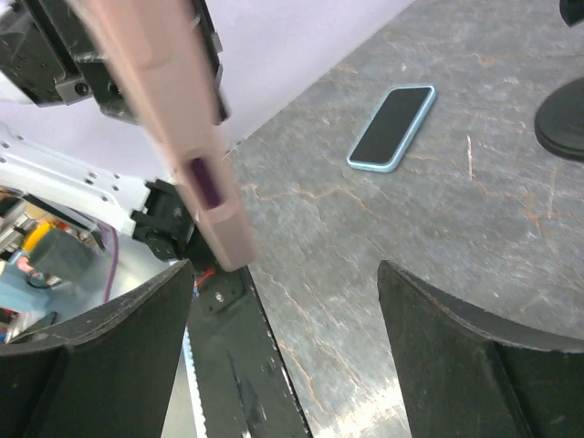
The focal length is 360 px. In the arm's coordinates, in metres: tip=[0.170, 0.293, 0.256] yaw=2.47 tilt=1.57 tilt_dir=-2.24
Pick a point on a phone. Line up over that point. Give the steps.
Phone: pixel (378, 151)
Spot straight below the gripper: (425, 399)
Error right in the image ≈ 0.017 m, after correcting for the viewing angle (in raw pixels, the point is left of the landing spot)
Error up in the image ≈ 0.303 m
Image right, in the arm's axes = (cos(yaw), sin(yaw)) = (cos(2.47), sin(2.47)) = (-0.783, 0.622)
Image up, in the arm's axes = (-sin(yaw), cos(yaw)) = (-0.622, -0.783)
Move = error right × image right + error up × image up = 0.017 × (-0.783, 0.622) + 0.303 × (-0.622, -0.783) = (-0.202, -0.227) m
New position = tip + move = (0.170, 0.293) + (-0.202, -0.227) = (-0.032, 0.066) m
Distance to move = √((-0.202)² + (-0.227)²) = 0.304 m
Lined up before moving (within 0.02 m)? 0.304 ≥ 0.02, so no
